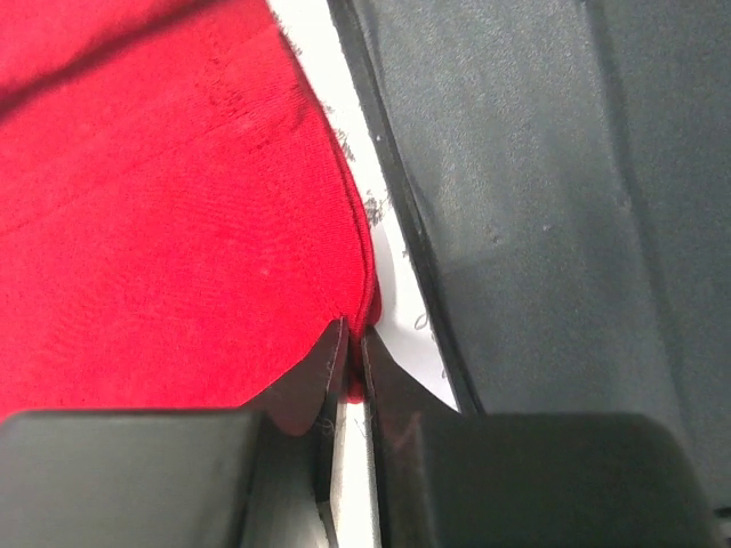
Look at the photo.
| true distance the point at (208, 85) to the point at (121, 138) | 3.5 cm. |
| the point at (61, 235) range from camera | 15.5 cm. |
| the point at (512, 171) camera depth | 13.6 cm. |
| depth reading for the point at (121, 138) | 14.5 cm. |
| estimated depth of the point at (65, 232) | 15.5 cm. |
